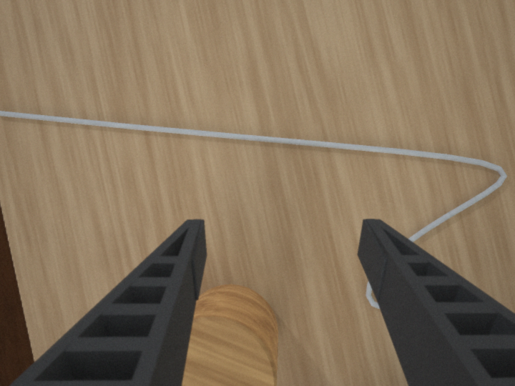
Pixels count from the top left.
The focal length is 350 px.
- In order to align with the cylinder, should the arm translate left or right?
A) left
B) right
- A) left
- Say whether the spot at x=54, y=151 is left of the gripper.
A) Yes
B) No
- A) Yes
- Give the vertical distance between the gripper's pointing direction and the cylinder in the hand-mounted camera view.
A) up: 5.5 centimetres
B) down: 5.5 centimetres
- B) down: 5.5 centimetres
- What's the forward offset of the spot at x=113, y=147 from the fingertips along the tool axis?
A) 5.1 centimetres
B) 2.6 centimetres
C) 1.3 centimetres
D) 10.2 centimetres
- D) 10.2 centimetres
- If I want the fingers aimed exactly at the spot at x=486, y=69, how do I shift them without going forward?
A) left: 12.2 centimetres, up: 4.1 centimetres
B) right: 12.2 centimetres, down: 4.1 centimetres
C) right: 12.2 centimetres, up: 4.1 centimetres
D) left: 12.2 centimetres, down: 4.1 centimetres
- C) right: 12.2 centimetres, up: 4.1 centimetres
